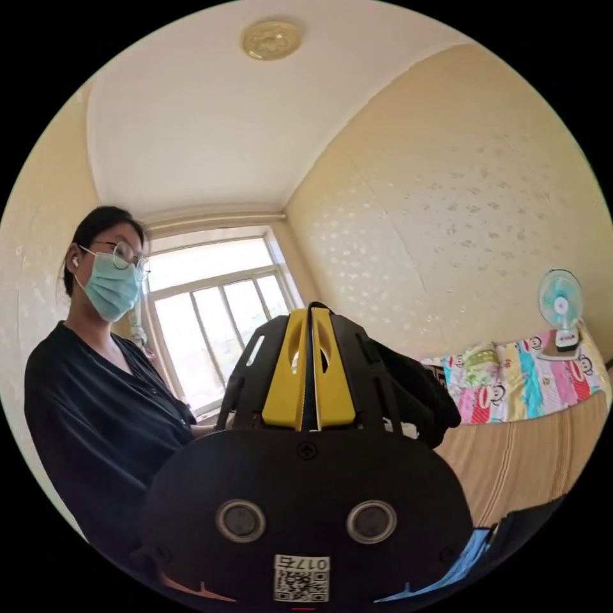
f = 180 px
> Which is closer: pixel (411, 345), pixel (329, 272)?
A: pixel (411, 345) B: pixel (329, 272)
A: pixel (411, 345)
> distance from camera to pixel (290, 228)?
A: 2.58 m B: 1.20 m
A: 2.58 m
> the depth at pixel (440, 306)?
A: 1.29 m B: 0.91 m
A: 1.29 m
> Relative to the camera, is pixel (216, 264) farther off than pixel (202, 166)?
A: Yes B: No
A: Yes
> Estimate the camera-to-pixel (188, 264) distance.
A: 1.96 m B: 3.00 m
A: 1.96 m
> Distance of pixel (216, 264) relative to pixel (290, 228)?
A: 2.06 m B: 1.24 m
B: 1.24 m
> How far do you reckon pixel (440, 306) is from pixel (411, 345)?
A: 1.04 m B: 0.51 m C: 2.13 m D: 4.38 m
B: 0.51 m
